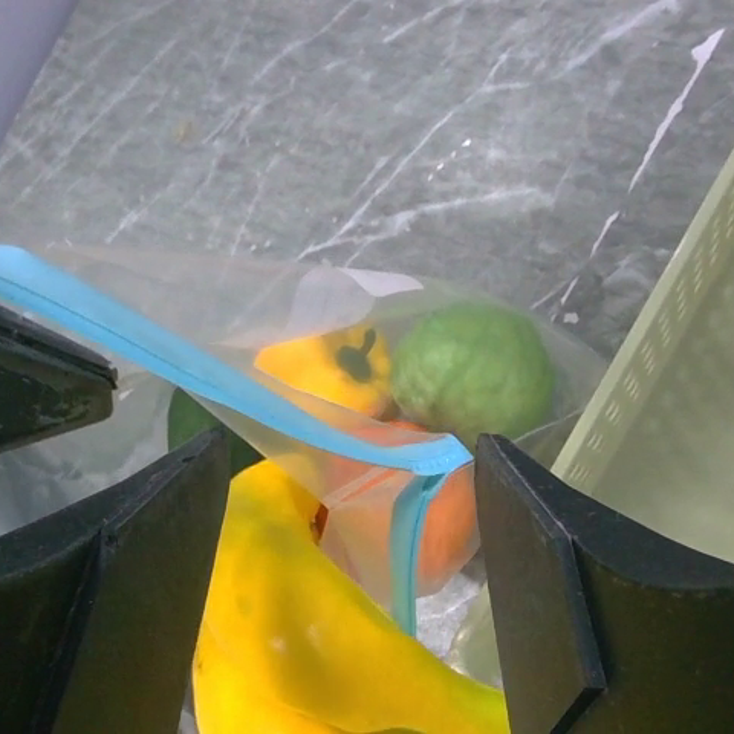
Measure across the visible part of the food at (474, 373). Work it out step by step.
Physical size ≈ 7.3 cm
Edge pixels: (392, 390), (549, 358)
Apparent size = √((549 − 392)² + (390 − 358)²) = 160 px
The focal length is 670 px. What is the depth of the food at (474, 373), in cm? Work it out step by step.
Depth = focal length × physical size ÷ apparent size = 670 × 7.3 ÷ 160 = 30.6 cm
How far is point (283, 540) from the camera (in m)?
0.173
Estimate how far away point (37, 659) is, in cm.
6.6
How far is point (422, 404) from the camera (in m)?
0.300
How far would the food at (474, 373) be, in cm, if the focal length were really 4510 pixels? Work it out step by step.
Depth = focal length × physical size ÷ apparent size = 4510 × 7.3 ÷ 160 = 205.8 cm
